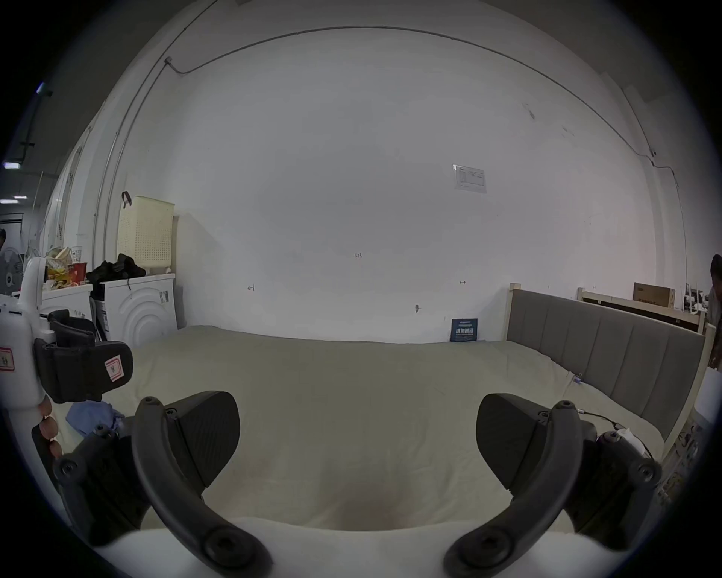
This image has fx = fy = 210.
Q1. Which is at less depth: the spot at <396, 188> or the spot at <254, 379>?
A1. That would be the spot at <254, 379>.

Q2. From where this photo was taken, how far away is the spot at <320, 252>?
A2. I'd estimate 45.1 in.

Q3. Need depth of the spot at <283, 174> from the camera.
A3. 43.5 in or so.

